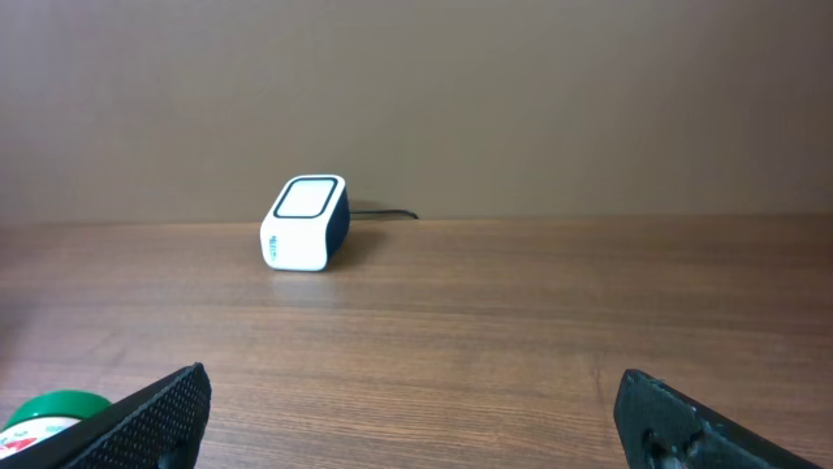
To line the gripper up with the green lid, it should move 22 centimeters left and 14 centimeters down.
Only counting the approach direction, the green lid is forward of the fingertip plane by 13 centimeters.
